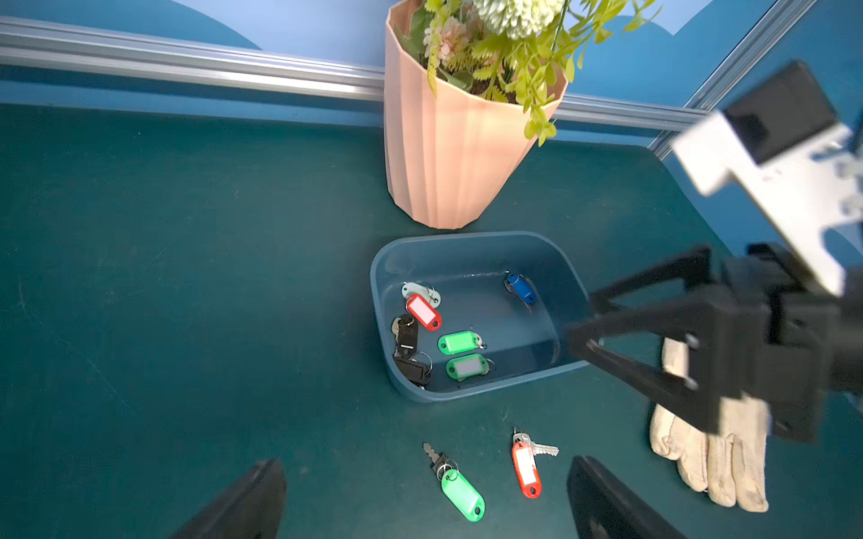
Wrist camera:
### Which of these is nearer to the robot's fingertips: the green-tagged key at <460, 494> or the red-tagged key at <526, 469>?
The green-tagged key

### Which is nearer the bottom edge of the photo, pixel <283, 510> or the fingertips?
Pixel <283, 510>

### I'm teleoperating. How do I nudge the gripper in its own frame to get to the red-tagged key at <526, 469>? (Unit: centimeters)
Right: 10 centimetres, down: 20 centimetres, forward: 12 centimetres

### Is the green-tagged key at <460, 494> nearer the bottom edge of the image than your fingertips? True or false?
True

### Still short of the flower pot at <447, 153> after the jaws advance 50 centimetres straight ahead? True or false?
False

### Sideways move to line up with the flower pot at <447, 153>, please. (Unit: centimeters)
Right: 2 centimetres

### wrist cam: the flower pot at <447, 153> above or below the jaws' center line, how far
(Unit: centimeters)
Up: 6 centimetres

